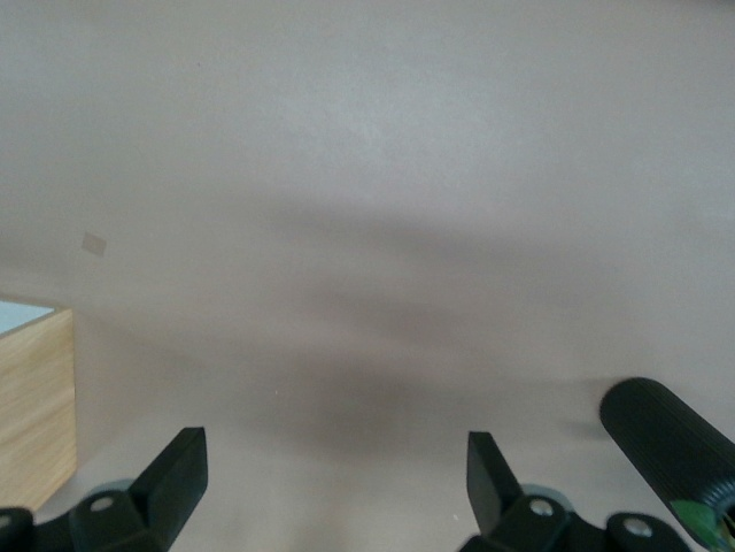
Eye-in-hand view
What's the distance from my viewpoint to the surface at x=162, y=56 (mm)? Its depth is about 502 mm.
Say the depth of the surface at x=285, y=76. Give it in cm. Roughly 50.2 cm.
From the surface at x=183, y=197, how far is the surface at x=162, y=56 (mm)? About 158 mm, straight-line.
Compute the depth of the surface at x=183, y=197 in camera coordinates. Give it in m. I'd estimate 0.540 m.
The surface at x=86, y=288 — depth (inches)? Around 22.6 in.
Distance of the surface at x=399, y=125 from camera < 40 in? Yes
